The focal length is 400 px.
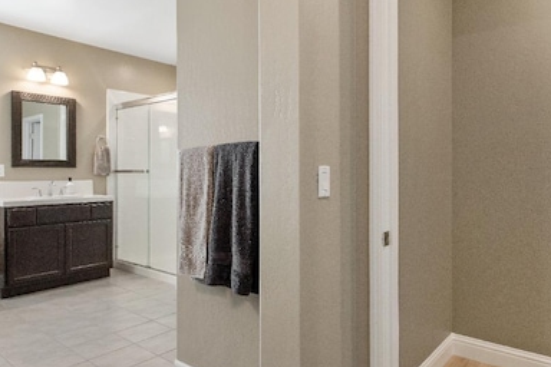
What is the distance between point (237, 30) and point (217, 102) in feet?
1.09

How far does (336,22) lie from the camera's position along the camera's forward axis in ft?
4.57

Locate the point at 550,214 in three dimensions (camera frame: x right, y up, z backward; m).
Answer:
(1.47, -0.16, -1.98)

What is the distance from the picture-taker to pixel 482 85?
2205mm

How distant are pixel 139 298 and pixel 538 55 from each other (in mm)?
3584

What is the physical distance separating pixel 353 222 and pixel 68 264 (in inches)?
140

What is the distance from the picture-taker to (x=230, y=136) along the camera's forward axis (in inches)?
71.8

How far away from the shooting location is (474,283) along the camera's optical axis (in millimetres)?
2259

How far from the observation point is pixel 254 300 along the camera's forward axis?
1.75 m

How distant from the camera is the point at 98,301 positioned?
368 centimetres

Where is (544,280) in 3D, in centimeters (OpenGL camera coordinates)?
(146, -52, -200)

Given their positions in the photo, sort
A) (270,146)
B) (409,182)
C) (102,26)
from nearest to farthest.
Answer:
(270,146)
(409,182)
(102,26)

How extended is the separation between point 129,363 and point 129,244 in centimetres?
248

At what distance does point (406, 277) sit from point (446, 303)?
24.9 inches

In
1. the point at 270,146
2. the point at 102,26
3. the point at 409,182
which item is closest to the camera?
the point at 270,146

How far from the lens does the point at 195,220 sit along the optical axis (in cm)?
197

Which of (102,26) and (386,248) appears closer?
(386,248)

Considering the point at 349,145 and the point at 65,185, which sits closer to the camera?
the point at 349,145

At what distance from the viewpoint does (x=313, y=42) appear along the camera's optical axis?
131 centimetres

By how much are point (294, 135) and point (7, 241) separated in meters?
3.53

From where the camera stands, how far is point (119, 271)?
4799 mm

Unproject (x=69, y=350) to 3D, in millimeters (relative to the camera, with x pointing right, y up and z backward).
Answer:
(-1290, -1063, -2699)

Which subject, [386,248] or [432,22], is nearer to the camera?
[386,248]
